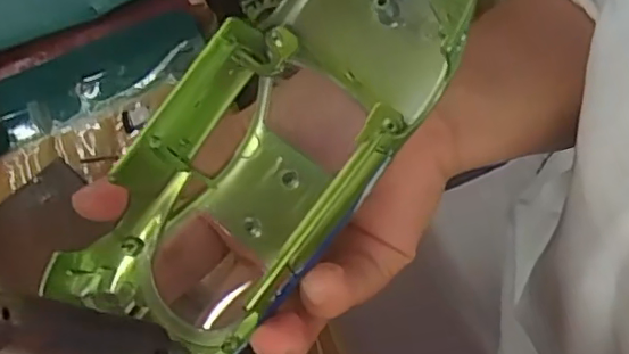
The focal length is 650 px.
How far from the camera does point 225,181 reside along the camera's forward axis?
19.4cm

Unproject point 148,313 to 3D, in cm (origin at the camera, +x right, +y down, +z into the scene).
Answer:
(-4.7, 3.9, 19.0)

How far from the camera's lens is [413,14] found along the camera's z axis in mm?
168

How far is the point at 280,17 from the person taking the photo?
181 mm

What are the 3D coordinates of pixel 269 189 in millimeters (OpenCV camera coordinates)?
(-13, 4, 193)

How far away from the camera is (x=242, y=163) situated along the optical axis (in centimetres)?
19.5

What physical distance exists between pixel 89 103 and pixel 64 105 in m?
0.011

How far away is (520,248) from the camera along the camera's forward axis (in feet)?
1.207

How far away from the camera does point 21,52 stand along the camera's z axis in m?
0.305

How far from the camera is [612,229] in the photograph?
21.6cm

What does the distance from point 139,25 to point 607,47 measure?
0.199 m

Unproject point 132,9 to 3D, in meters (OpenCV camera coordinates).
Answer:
(-0.083, -0.077, 0.307)

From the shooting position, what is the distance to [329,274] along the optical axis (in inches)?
6.67

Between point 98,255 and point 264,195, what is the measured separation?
49mm

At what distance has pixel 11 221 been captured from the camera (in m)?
0.260
